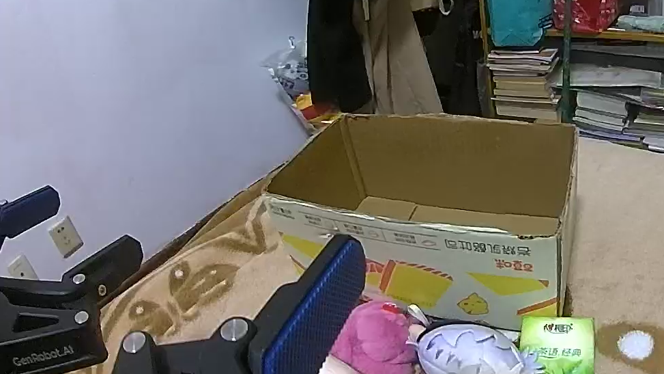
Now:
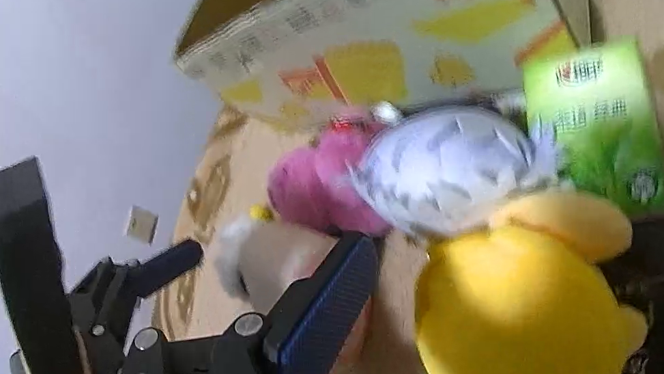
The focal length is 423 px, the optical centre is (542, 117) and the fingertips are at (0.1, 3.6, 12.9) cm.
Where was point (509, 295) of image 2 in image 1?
out of view
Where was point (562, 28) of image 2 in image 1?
[555, 302]
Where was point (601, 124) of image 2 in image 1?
[564, 358]
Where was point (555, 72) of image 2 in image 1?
[544, 324]
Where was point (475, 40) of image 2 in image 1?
[500, 294]
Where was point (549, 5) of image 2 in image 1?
[554, 290]
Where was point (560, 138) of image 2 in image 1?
[540, 359]
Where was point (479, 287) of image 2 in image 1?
out of view
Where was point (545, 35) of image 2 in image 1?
[544, 303]
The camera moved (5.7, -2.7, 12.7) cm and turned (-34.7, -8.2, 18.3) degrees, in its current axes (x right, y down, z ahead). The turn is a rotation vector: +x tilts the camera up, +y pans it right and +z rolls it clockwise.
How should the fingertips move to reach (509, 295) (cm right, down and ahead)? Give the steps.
In image 1: out of view, so can't triangulate
Depth by eye ≈ 11.8 cm
Right of the camera ≈ -1.0 cm
Down from the camera ≈ 5.3 cm
From the fingertips = (right, down, depth) - fingertips = (-1.0, 5.3, 11.8) - (0.1, 3.6, 12.9) = (-1.1, 1.7, -1.1) cm
Between the fingers? maybe
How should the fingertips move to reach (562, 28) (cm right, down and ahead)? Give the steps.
In image 1: (555, 302)
Lens distortion: too large to triangulate
Depth by eye ≈ 17.9 cm
Right of the camera = (x - centre x) · depth / focal length = (562 - 542) · 17.9 / 423 = 0.8 cm
Down from the camera = (y - centre y) · depth / focal length = (28 - 117) · 17.9 / 423 = -3.8 cm
From the fingertips = (right, down, depth) - fingertips = (0.8, -3.8, 17.9) - (0.1, 3.6, 12.9) = (0.7, -7.4, 5.0) cm
Between the fingers? no
